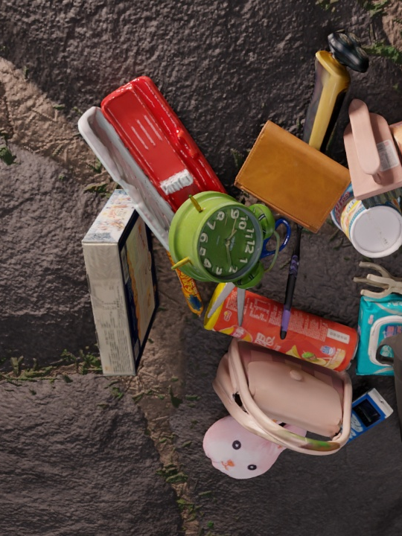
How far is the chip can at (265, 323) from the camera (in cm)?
98.2
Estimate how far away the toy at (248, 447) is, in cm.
107.7
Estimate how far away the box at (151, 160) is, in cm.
85.3
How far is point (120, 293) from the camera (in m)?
0.85
